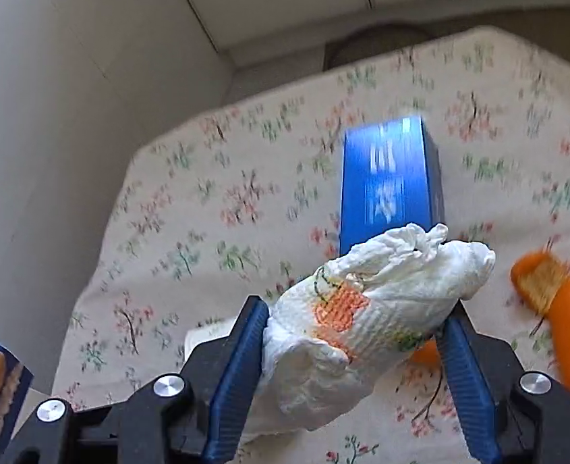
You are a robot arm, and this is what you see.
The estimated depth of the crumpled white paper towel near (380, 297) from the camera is four inches.
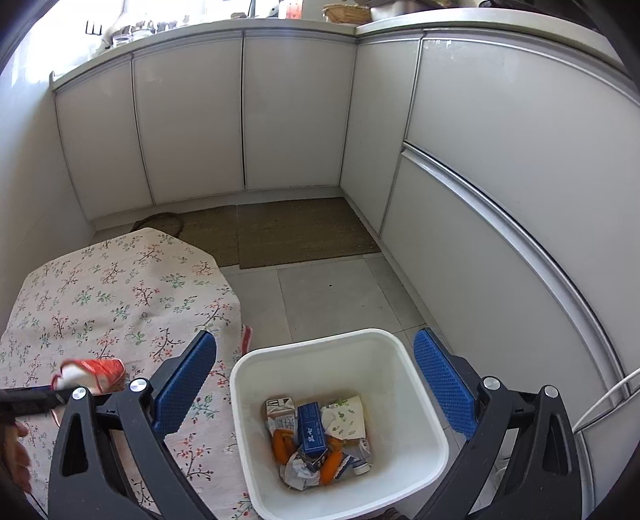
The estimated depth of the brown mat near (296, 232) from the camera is thirty-five inches.
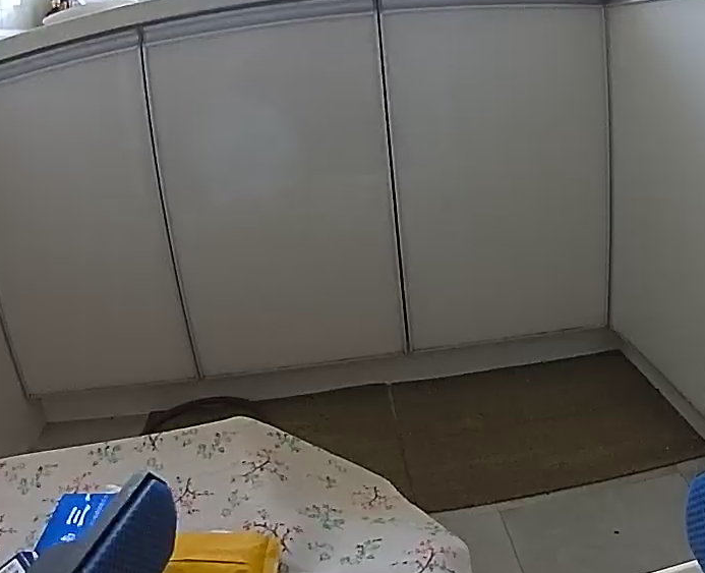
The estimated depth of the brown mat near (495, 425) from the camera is forty-one inches.
